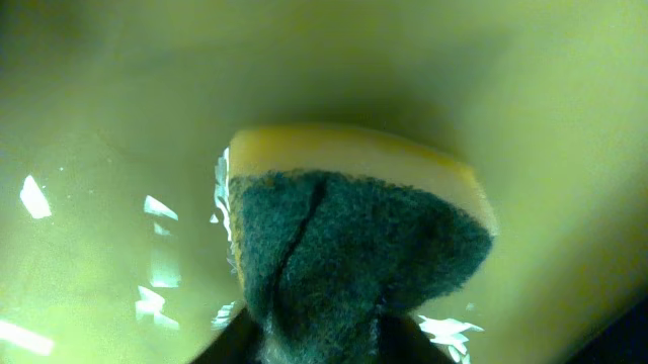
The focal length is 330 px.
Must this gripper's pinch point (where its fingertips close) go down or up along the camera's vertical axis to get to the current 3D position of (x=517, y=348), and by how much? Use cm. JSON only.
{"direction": "down", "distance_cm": 1.8}

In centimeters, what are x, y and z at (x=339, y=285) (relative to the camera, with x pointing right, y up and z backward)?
(0.3, -2.2, -7.1)

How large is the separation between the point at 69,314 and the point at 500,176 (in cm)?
12.9

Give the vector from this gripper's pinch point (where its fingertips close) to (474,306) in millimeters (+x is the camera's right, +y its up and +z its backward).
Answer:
(45, -3, -2)

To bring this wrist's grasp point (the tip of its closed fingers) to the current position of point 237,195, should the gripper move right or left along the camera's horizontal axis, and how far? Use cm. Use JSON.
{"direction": "left", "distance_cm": 1.8}

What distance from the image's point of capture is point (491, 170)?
82mm

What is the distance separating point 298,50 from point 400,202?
4.0 centimetres

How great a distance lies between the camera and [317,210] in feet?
0.222

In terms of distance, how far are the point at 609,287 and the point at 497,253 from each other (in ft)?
0.118

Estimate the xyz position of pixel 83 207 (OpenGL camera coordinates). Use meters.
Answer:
(-0.064, -0.007, -0.086)

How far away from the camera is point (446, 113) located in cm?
7.7

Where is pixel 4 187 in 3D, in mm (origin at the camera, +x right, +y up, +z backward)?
(-82, -1, -83)

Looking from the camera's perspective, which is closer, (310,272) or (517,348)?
(310,272)

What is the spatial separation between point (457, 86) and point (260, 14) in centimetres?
4.6

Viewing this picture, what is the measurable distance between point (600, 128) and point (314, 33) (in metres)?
0.071

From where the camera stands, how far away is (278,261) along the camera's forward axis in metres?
0.070

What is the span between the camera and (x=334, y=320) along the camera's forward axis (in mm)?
73

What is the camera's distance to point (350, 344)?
0.075 m

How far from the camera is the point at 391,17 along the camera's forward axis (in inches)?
2.77

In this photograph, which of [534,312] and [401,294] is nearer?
[401,294]

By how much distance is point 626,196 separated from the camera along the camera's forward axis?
84mm

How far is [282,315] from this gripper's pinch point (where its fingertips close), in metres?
0.024

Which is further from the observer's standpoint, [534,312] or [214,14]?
[534,312]

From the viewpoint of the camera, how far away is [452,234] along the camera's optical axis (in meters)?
0.070

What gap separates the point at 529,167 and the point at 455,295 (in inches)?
1.62
